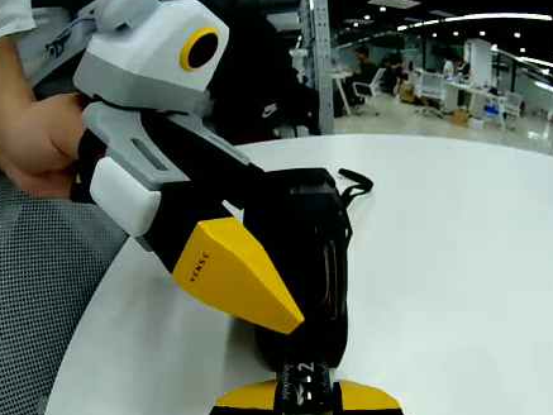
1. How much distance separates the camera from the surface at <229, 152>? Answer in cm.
In this image, the depth of the surface at <229, 152> is roughly 17.6 cm.
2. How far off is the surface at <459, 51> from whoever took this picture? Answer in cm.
The surface at <459, 51> is at a depth of 367.9 cm.
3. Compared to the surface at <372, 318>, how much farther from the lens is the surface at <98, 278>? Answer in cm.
Taking the surface at <372, 318> as the reference, the surface at <98, 278> is farther away by 8.8 cm.
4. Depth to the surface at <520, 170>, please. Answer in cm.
The range from the camera to the surface at <520, 170> is 32.4 cm.
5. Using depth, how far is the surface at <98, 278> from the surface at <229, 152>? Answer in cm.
The surface at <98, 278> and the surface at <229, 152> are 21.2 cm apart.
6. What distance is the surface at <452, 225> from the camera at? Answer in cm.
In camera coordinates, the surface at <452, 225> has a depth of 22.4 cm.
